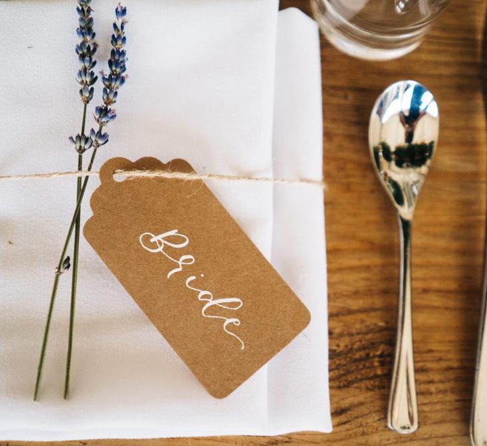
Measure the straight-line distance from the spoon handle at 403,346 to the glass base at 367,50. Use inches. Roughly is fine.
6 inches.
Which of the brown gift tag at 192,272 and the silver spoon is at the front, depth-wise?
The brown gift tag.
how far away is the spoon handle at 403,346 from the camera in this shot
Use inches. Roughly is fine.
13 inches.
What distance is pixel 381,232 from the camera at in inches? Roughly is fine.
14 inches.
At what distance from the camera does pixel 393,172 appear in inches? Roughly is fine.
14 inches.
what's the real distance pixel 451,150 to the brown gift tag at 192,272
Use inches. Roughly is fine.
6 inches.
